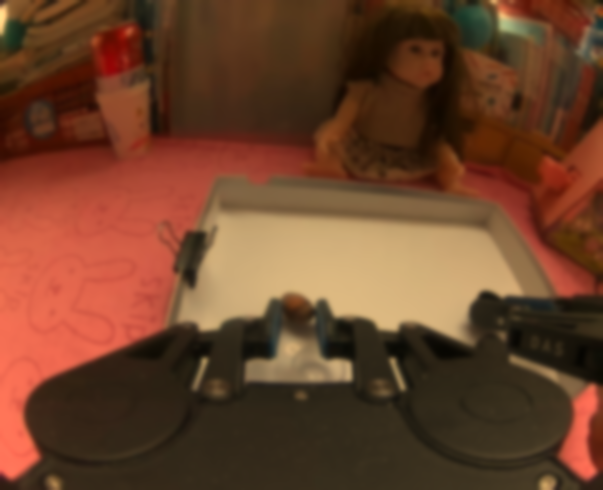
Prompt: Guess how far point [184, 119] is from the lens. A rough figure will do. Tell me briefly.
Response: Looks like 34 centimeters.

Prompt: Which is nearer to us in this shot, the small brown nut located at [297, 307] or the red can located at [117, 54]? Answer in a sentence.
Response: The small brown nut is closest.

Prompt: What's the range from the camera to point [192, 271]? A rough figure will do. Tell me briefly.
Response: 16 centimeters, roughly.

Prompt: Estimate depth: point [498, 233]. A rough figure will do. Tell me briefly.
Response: About 25 centimeters from the camera.

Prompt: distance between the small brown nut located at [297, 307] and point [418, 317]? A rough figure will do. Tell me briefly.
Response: Roughly 9 centimeters.

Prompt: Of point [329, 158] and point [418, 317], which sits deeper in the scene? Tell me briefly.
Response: Farther: point [329, 158]

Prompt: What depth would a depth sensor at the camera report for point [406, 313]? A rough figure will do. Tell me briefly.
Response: Approximately 19 centimeters.

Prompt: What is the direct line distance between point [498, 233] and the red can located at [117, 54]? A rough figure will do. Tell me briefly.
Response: roughly 47 centimeters

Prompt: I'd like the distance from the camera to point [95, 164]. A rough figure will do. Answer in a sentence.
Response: I'd estimate 30 centimeters.

